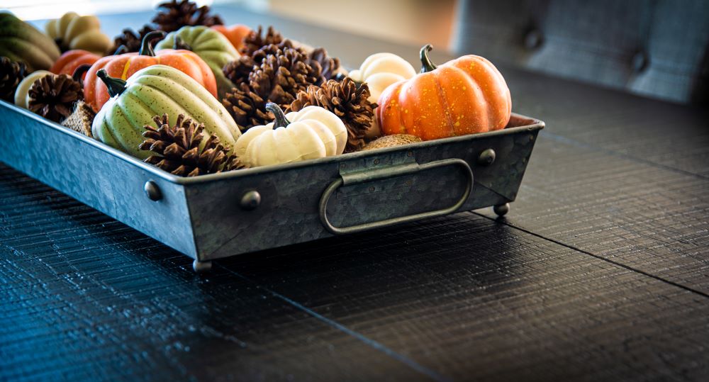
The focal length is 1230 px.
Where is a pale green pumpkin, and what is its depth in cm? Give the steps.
Pixel: (158, 102)
Opposite edges: (98, 110), (223, 106)
Size in pixels = sqrt((223 - 98)^2 + (110 - 106)^2) = 125 px
True size: about 8.9 cm
Depth = focal length * true size / size in pixels = 1230 * 8.9 / 125 = 87.6 cm
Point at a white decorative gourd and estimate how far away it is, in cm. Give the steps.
Pixel: (292, 137)
Opposite edges: (234, 149), (344, 127)
Size in pixels = sqrt((344 - 234)^2 + (149 - 127)^2) = 112 px
True size: about 7.6 cm
Depth = focal length * true size / size in pixels = 1230 * 7.6 / 112 = 83.5 cm
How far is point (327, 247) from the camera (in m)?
0.85
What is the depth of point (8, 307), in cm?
75.9
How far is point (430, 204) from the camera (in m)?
0.86
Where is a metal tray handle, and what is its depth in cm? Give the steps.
Pixel: (387, 175)
Opposite edges: (319, 209), (472, 176)
Size in pixels = sqrt((472 - 319)^2 + (209 - 176)^2) = 157 px
True size: about 10.5 cm
Depth = focal length * true size / size in pixels = 1230 * 10.5 / 157 = 82.3 cm
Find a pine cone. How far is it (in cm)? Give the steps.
Pixel: (186, 148)
Opposite edges: (142, 134), (237, 166)
Size in pixels = sqrt((237 - 142)^2 + (166 - 134)^2) = 100 px
True size: about 6.6 cm
Depth = focal length * true size / size in pixels = 1230 * 6.6 / 100 = 81.2 cm
